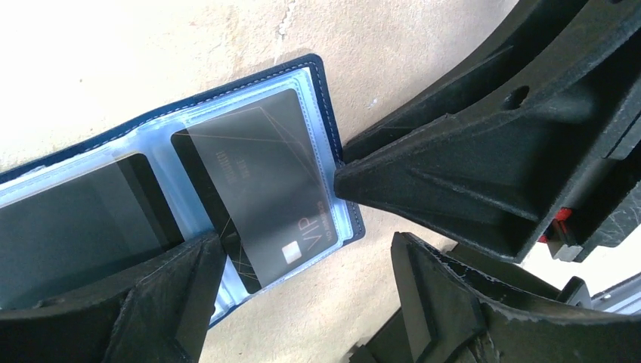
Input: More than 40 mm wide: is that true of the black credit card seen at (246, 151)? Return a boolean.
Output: true
